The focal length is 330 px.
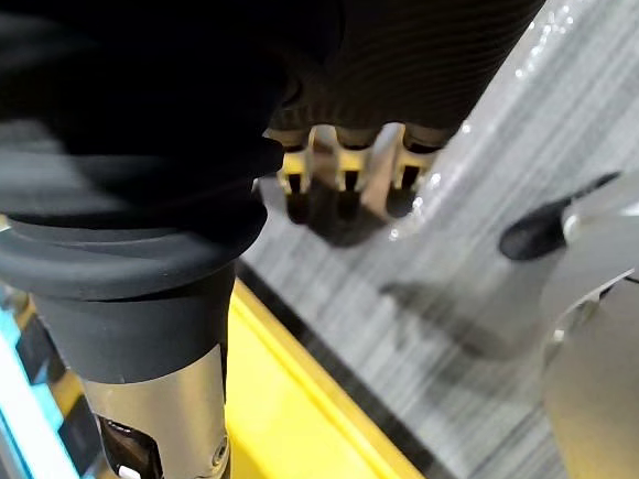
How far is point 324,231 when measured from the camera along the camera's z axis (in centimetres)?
62.1

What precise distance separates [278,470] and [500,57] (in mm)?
481

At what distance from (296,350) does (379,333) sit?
15.3cm

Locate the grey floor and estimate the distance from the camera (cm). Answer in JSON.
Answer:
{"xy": [537, 176], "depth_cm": 50.5}

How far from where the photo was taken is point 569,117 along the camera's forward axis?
49.6 cm

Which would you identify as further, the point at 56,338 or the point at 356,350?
the point at 356,350

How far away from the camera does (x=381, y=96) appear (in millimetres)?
86

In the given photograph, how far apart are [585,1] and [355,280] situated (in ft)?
1.74

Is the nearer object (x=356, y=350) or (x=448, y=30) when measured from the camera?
(x=448, y=30)

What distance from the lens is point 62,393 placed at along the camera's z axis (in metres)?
0.59

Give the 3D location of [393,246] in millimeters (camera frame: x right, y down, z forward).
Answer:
(127, 13, 574)

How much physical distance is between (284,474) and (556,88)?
2.136 feet

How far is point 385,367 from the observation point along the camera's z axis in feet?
1.86

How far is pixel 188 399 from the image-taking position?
0.239 ft

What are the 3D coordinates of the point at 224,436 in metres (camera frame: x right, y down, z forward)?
(-0.026, 0.053, 0.086)

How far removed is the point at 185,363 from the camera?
71 mm

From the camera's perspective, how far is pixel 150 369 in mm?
67

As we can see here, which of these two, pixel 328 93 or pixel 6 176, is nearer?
pixel 6 176
